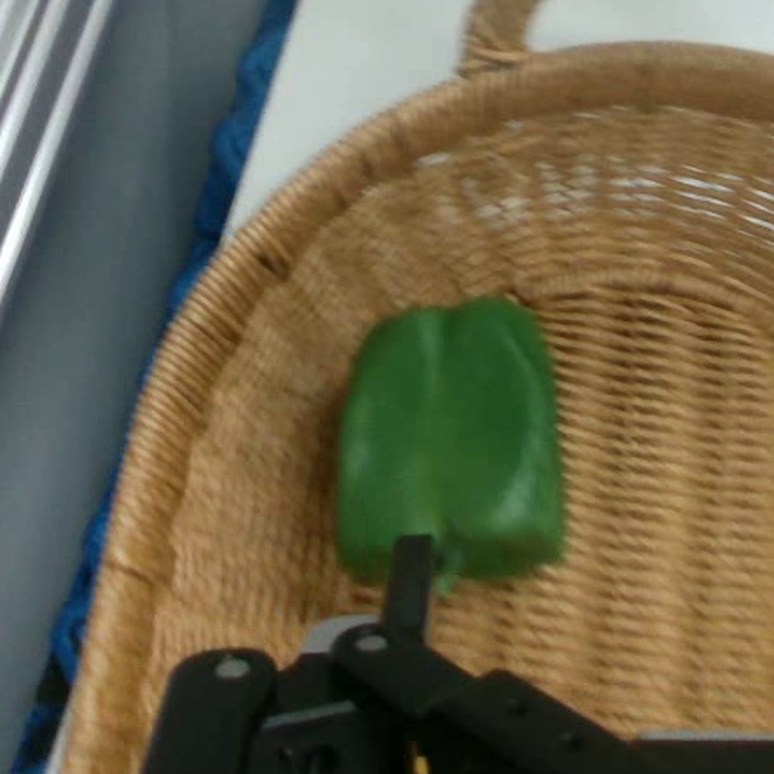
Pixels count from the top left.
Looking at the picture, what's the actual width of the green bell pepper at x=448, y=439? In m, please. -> About 0.059 m.
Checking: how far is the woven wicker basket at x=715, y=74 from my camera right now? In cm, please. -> About 29.7 cm.
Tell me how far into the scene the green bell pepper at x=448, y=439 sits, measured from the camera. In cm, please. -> About 28.2 cm.
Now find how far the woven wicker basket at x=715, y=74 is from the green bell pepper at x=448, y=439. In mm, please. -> About 127 mm.
